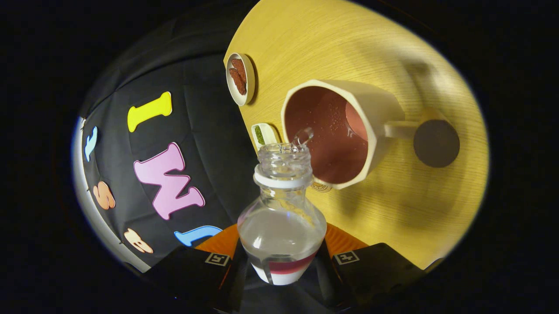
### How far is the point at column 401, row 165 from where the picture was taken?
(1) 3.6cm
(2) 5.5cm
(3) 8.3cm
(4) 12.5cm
(4)

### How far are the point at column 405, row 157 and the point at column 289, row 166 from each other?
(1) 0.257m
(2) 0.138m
(2)

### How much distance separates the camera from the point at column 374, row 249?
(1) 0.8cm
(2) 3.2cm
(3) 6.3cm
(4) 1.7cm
(3)

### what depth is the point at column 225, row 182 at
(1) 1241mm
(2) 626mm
(2)

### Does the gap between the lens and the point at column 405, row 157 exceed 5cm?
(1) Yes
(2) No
(1)

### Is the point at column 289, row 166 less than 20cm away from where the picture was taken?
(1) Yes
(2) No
(1)

